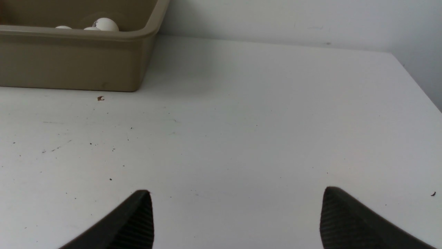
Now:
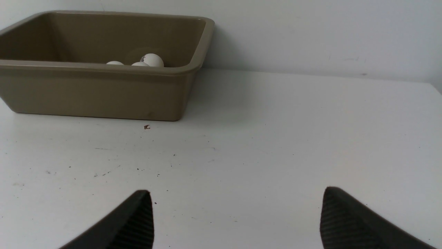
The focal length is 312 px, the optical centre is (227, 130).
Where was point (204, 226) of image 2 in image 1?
[164, 201]
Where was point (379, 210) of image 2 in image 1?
[338, 178]
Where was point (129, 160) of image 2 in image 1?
[82, 134]
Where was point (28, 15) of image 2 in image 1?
out of view
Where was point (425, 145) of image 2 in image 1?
[382, 114]
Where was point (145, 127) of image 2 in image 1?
[98, 98]
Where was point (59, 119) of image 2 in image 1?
[0, 90]
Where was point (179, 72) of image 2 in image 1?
[133, 38]
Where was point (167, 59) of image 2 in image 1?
[123, 24]
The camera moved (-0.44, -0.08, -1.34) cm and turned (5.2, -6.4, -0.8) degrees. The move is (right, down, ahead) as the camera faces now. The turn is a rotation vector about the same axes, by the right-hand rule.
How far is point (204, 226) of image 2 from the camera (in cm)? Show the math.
Same point in image 1: (164, 201)
Lens distortion: small
Without the rotation = (164, 201) rotated by (-5.2, 6.4, 0.8) degrees = (197, 229)
Shift in x = 197 - 204 = -7 px, too small to triangulate
Depth ~ 29.9 cm
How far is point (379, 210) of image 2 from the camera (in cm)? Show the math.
Same point in image 1: (338, 178)
Lens distortion: small
Without the rotation = (338, 178) rotated by (-5.2, 6.4, 0.8) degrees = (381, 213)
Shift in y = 213 - 210 = 3 px, too small to triangulate
Depth ~ 32.4 cm
